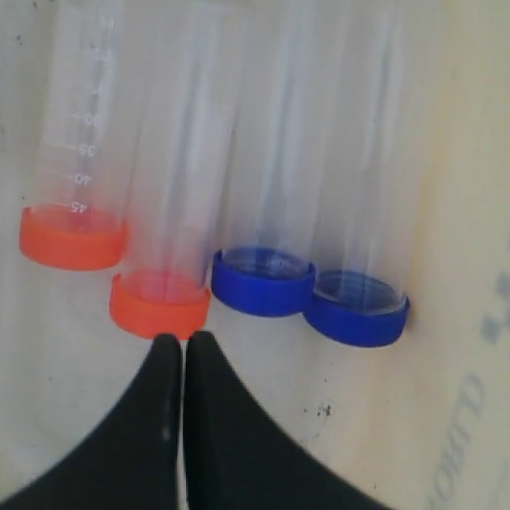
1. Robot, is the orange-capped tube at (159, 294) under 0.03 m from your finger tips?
No
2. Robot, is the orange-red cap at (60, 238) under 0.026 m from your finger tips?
No
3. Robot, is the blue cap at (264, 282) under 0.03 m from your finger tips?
No
